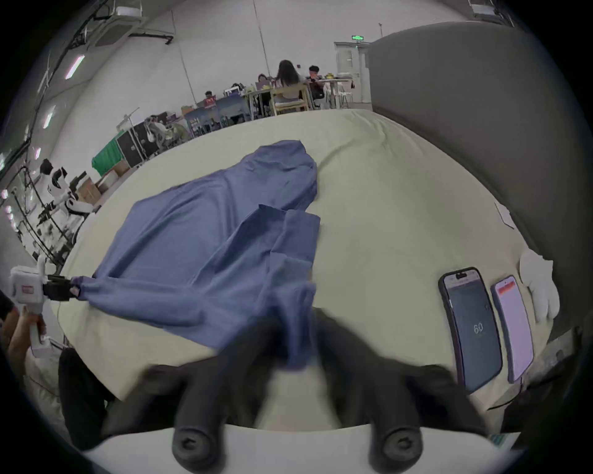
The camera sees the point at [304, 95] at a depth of 222.8 centimetres.
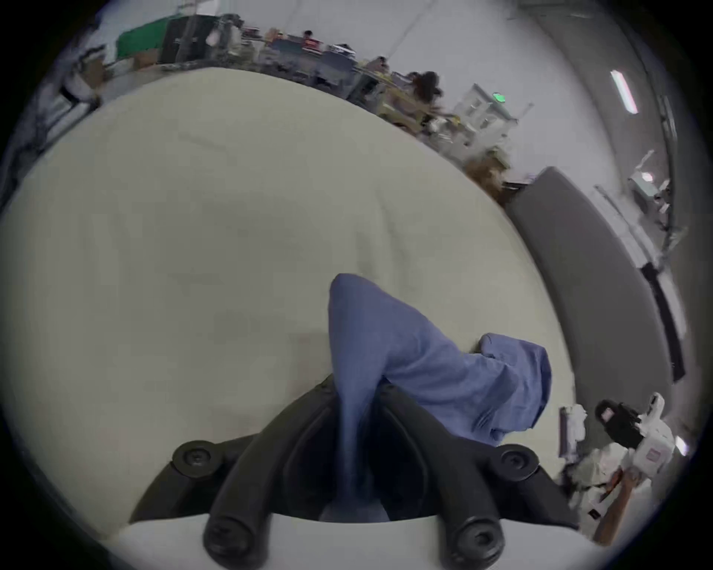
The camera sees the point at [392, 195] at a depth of 41.3 centimetres.
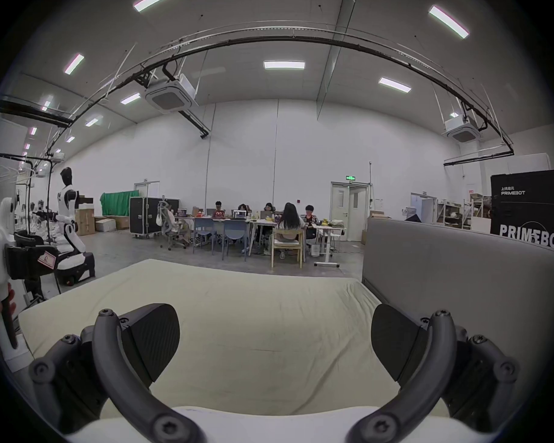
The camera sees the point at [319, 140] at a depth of 591.8 centimetres.
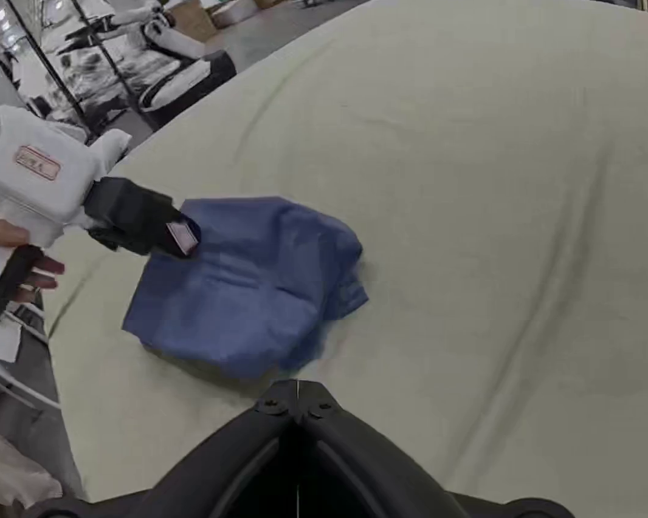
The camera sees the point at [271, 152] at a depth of 50.9 centimetres.
